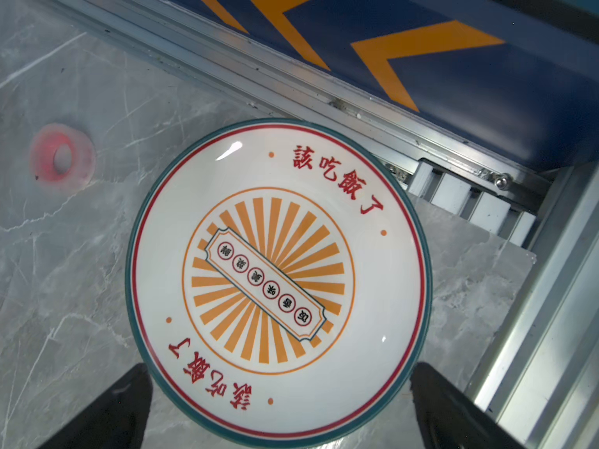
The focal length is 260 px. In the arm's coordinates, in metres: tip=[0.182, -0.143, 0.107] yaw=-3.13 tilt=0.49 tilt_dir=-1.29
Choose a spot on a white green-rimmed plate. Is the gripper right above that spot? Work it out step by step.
White green-rimmed plate: at (278, 264)
Going straight down, the gripper lands at: (296, 304)
Error right in the picture ≈ -0.013 m
Error up in the picture ≈ 0.026 m
Picture right, in the arm's axes = (cos(yaw), sin(yaw)) = (cos(-3.13), sin(-3.13)) = (-1.000, -0.012)
Picture up, in the arm's axes = (-sin(yaw), cos(yaw)) = (0.012, -1.000)
Move = error right × picture right + error up × picture up = -0.013 × (-1.000, -0.012) + 0.026 × (0.012, -1.000) = (0.013, -0.026) m
Target = tip + move = (0.182, -0.143) + (0.013, -0.026) = (0.195, -0.169) m
Length of the move = √(0.013² + (-0.026)²) = 0.029 m
Lined up (within 0.02 m)? 0.029 ≥ 0.02, so no
